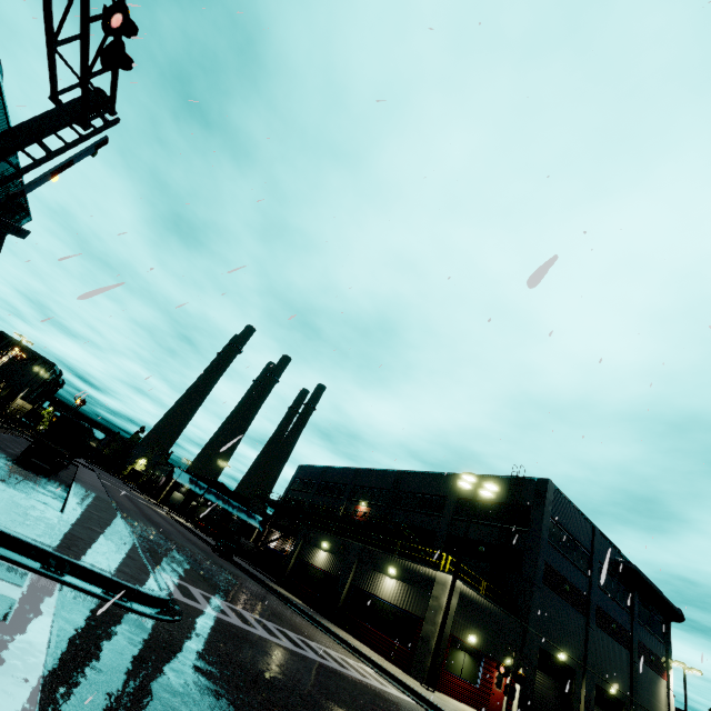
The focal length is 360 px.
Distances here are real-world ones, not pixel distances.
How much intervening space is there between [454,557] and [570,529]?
936 centimetres

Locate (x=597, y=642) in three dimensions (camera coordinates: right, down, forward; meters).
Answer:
(18.38, 21.85, 27.05)

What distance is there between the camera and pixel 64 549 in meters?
7.27

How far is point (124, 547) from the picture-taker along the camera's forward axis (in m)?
10.8

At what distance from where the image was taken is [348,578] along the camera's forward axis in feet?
80.6

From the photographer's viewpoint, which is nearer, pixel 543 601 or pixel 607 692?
pixel 543 601

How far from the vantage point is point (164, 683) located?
4.85 meters

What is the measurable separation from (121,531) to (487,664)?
20412 mm

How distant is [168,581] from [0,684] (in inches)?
354

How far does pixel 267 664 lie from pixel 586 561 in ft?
101

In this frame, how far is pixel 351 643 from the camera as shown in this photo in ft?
57.0

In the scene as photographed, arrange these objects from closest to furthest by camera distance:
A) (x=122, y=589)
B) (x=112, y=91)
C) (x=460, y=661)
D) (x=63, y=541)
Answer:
(x=122, y=589)
(x=63, y=541)
(x=112, y=91)
(x=460, y=661)

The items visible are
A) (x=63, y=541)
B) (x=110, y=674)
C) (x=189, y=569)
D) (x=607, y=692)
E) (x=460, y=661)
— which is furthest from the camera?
(x=607, y=692)

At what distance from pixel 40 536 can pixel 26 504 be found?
9.58ft

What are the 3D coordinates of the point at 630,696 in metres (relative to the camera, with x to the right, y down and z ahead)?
(21.83, 27.03, 28.22)

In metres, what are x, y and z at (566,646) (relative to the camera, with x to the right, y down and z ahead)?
(14.57, 20.11, 24.61)

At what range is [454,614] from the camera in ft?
63.1

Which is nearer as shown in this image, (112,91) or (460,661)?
(112,91)

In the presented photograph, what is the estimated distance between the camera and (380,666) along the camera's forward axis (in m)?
15.6

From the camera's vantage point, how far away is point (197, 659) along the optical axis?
6266 millimetres

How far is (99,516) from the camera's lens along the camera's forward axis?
46.4 ft

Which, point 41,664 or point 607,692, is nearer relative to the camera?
point 41,664

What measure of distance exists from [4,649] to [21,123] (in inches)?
414
